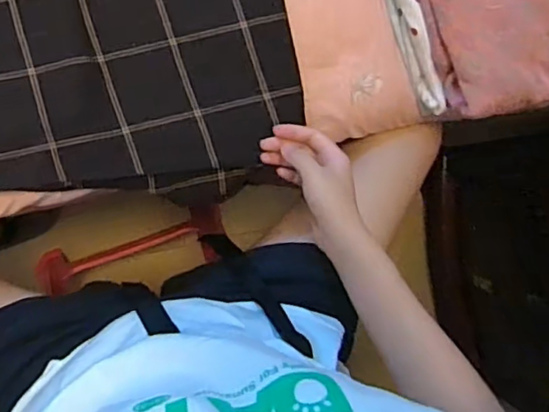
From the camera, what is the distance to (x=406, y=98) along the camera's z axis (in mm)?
684

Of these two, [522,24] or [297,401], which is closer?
[297,401]

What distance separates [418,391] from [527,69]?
341 mm

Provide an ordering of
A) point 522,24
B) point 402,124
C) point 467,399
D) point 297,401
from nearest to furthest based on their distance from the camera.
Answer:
1. point 297,401
2. point 467,399
3. point 522,24
4. point 402,124

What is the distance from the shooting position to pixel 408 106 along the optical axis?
69.0 cm

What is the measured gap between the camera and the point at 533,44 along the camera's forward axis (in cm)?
62.7

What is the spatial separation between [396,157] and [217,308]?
0.305 meters

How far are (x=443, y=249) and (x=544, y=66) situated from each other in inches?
23.89

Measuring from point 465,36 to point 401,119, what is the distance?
0.128 meters

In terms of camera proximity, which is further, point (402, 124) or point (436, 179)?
point (436, 179)

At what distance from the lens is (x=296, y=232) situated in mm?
674

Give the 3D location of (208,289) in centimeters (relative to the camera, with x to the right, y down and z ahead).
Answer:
(-6.9, 8.4, 60.7)

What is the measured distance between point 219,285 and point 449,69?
12.74 inches

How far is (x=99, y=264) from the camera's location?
3.093 ft

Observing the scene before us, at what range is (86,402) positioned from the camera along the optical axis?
43.3cm

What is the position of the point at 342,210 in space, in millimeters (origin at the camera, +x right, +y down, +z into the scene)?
(58, 2, 541)

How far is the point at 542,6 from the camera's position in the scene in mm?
614

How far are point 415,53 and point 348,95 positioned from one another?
82mm

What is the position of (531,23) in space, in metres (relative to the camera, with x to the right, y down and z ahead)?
(0.256, -0.185, 0.620)

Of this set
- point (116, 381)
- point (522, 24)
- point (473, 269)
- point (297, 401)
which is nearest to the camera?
point (297, 401)

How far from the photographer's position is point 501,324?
43.57 inches

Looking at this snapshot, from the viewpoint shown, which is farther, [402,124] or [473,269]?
[473,269]

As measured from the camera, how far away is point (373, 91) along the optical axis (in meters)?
0.672
